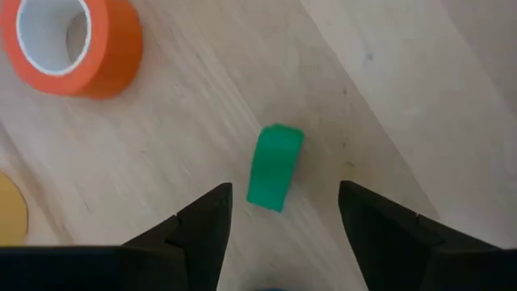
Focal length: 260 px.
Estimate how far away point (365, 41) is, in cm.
11.7
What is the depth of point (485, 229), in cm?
11.4
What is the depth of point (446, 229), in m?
0.065
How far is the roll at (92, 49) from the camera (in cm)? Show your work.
Actual size ≈ 6.5 cm
Edges: (5, 49), (141, 49)
Size in pixels = 141 - 5 = 136 px
Distance from the camera = focal length * actual size / size in pixels = 260 * 6.5 / 136 = 12.4 cm
